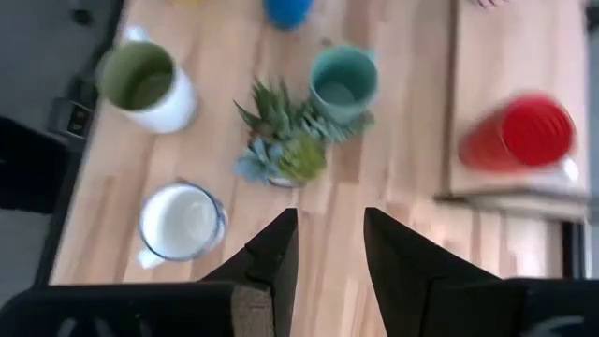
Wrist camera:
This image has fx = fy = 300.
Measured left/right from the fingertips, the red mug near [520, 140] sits 0.228 metres to the right.
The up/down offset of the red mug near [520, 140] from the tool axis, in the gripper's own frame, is 0.033 metres down.
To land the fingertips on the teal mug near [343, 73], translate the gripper 0.044 metres to the right, 0.031 metres up and 0.362 metres forward.
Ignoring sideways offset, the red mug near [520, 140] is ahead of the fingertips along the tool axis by 0.229 metres.
